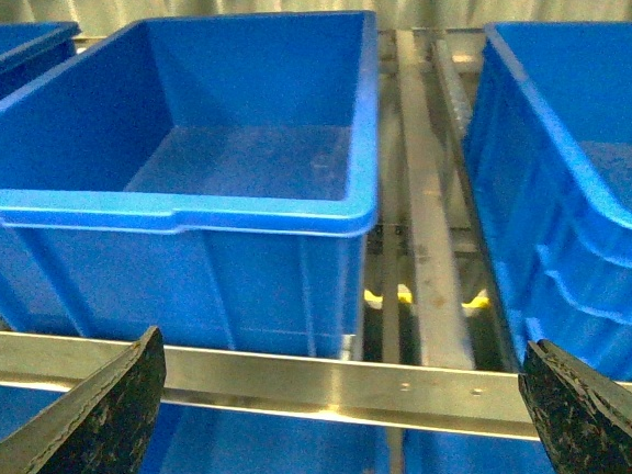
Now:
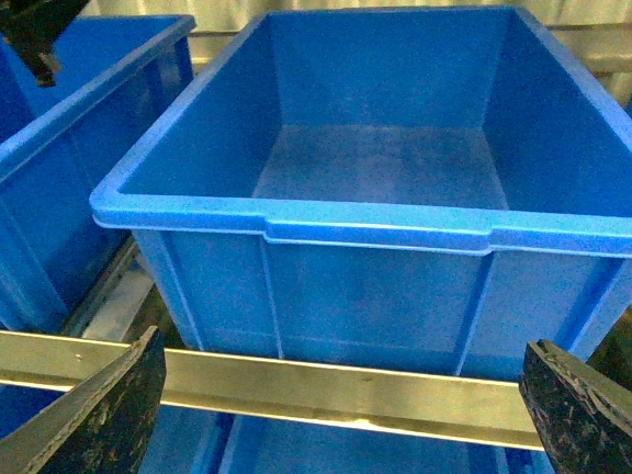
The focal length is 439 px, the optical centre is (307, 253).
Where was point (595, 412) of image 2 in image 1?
on the gripper
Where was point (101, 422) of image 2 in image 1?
on the gripper
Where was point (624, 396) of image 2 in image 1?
on the gripper
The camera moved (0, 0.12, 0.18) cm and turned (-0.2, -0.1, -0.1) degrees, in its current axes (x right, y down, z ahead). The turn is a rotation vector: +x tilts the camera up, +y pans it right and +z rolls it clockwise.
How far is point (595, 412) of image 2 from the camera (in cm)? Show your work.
Same point in image 1: it moves with the camera, so can't triangulate
Depth: about 7.7 cm
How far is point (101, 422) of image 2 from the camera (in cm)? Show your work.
Same point in image 1: it moves with the camera, so can't triangulate
Depth: about 7.4 cm
